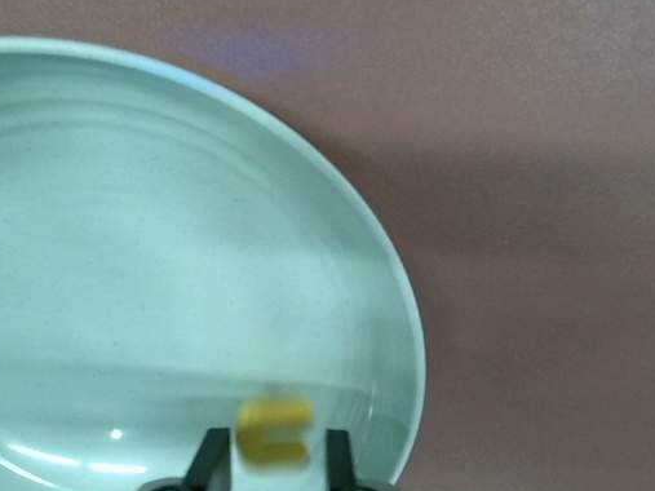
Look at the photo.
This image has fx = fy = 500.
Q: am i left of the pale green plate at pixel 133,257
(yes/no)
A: no
